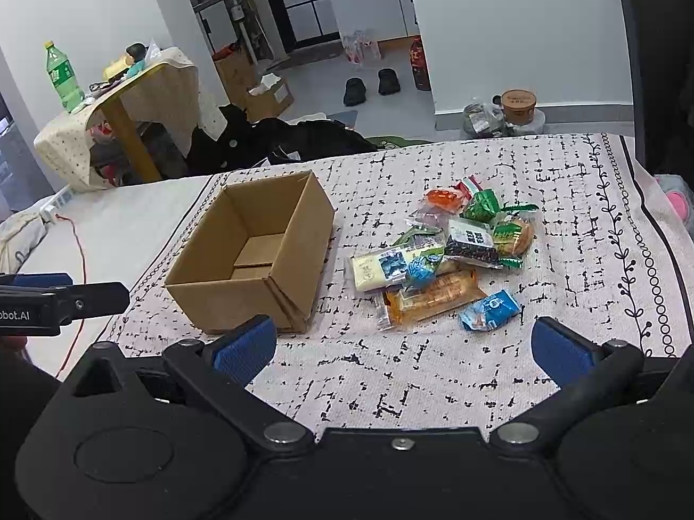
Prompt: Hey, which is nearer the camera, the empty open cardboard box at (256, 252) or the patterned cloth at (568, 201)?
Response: The patterned cloth.

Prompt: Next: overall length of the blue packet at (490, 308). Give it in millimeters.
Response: About 61 millimeters.

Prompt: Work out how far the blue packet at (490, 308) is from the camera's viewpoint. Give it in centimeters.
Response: It's about 39.0 centimeters away.

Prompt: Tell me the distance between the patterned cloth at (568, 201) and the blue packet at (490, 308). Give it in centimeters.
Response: The distance is about 20.0 centimeters.

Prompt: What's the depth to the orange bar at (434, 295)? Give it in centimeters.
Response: The orange bar at (434, 295) sits about 41.6 centimeters away.

